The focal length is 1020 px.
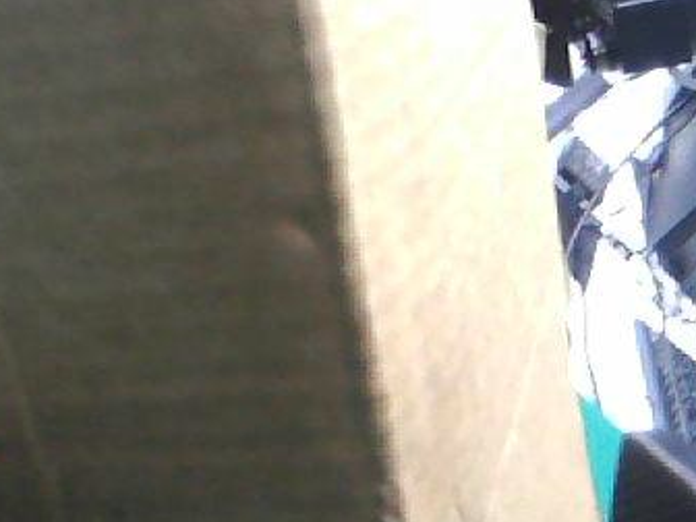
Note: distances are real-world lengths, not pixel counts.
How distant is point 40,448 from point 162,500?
1.5 cm

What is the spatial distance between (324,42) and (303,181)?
13 millimetres

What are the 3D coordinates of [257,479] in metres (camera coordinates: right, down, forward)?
(-0.009, 0.023, 0.107)

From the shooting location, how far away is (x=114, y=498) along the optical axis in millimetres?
111

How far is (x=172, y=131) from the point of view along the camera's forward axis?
0.094 meters

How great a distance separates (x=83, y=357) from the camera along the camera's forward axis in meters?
0.105

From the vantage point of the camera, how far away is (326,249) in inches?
3.76

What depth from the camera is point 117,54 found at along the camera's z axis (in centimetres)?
9.2

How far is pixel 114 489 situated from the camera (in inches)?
4.37

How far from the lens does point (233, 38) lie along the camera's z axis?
0.295ft

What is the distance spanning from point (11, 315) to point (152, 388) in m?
0.017

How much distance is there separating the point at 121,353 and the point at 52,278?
1.0 cm

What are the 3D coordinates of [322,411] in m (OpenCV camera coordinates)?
(-0.003, 0.015, 0.102)

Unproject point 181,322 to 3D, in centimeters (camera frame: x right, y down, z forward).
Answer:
(-1.7, 0.6, 10.1)

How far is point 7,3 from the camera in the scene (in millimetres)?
92

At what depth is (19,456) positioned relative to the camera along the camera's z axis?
0.367ft

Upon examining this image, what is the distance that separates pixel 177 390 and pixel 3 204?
0.026 m

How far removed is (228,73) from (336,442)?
3.8cm
